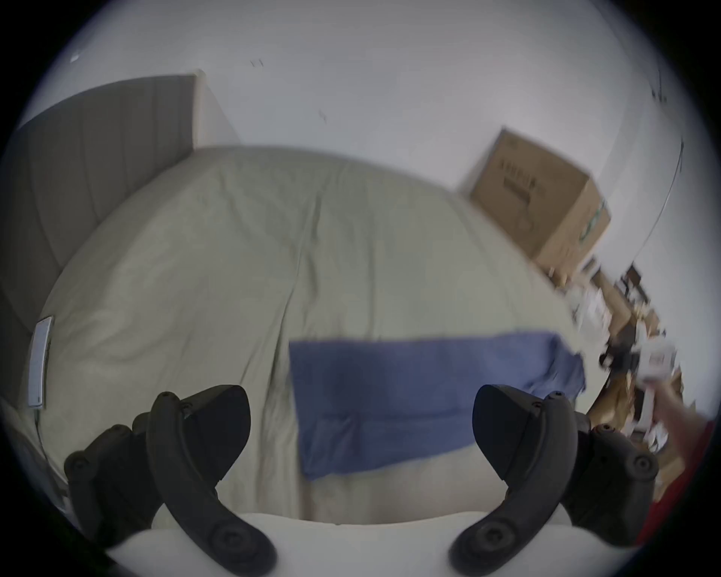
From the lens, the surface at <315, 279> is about 30.0 centimeters away.
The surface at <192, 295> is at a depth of 21.9 centimeters.
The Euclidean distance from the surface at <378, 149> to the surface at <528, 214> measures 77.6 centimeters.
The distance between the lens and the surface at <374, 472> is 16.0 centimeters.
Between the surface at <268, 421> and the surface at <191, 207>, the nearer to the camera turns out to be the surface at <268, 421>.
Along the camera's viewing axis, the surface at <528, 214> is 75.7 centimeters out.
